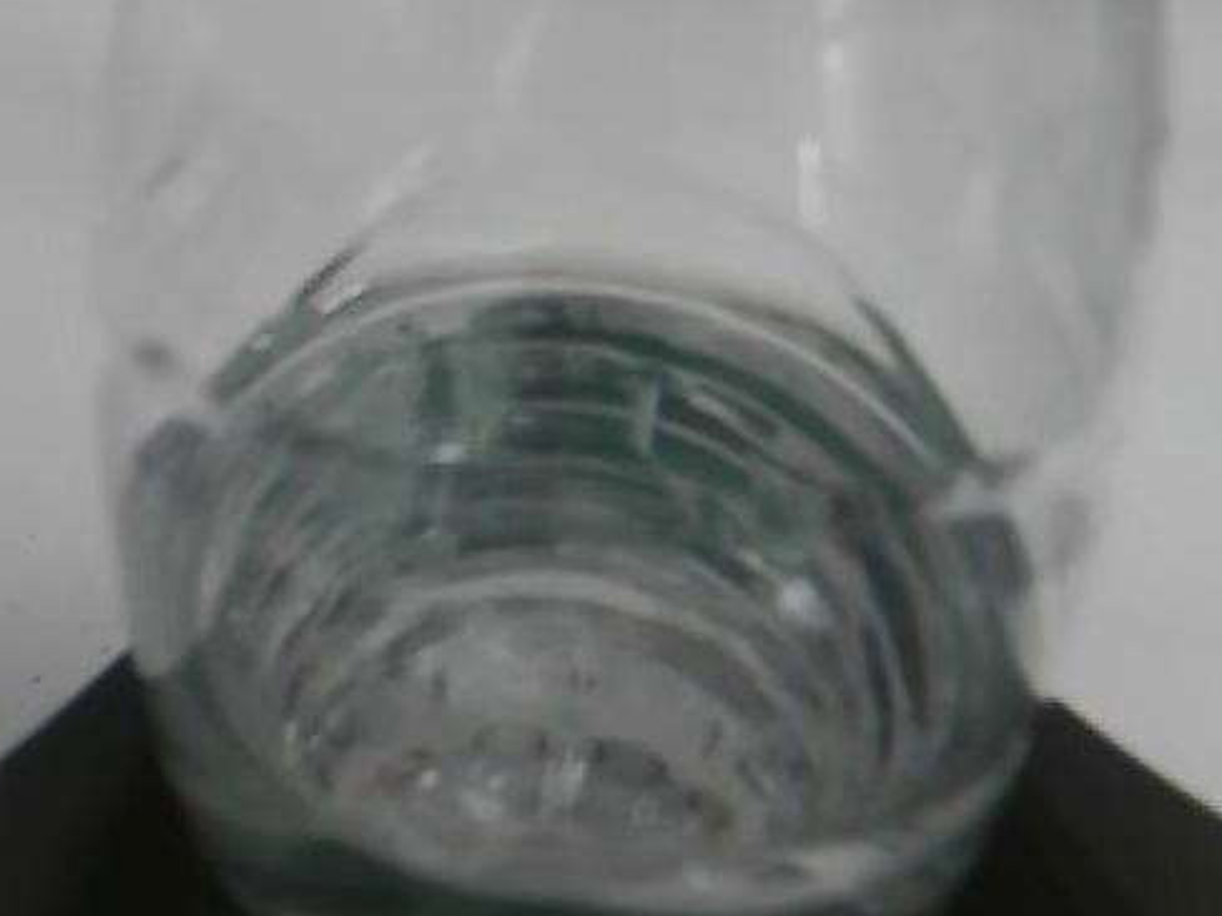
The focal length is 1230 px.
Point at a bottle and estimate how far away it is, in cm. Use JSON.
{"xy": [636, 131], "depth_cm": 35.5}
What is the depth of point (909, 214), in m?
0.314
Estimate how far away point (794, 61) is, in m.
0.398
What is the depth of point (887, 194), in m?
0.324
